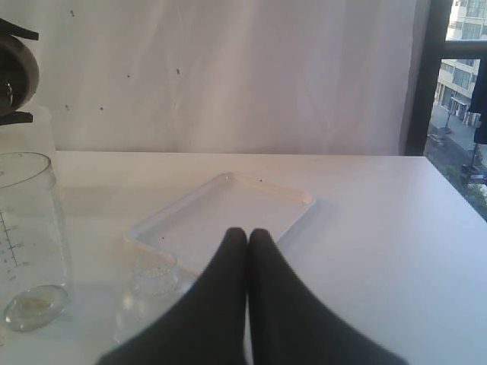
(1) Would the right arm have the shorter reach to the measuring cup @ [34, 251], if arms stood at the photo's left and right edges?
Solution: no
(2) If the measuring cup were slid right in the camera's view with the gripper held still, would the two get closer?
Solution: yes
